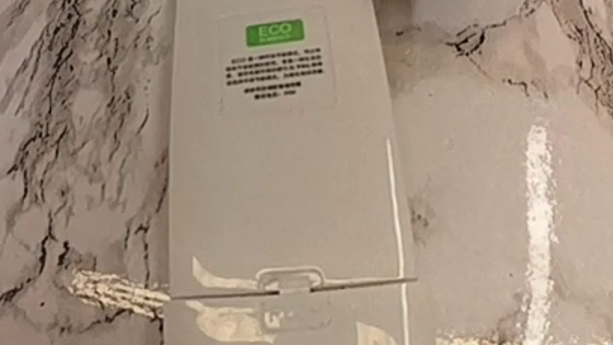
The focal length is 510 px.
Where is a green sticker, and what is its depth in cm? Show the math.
Position in the image: (276, 35)
Opposite edges: (245, 37), (304, 29)
Span in the image = sqrt((304 - 245)^2 + (37 - 29)^2) = 60 px
Actual span: about 1.5 cm
Distance = focal length * actual span / span in the image = 510 * 1.5 / 60 = 12.8 cm
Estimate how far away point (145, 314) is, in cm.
11.8
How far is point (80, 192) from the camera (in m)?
0.133
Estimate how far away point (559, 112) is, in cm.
13.5
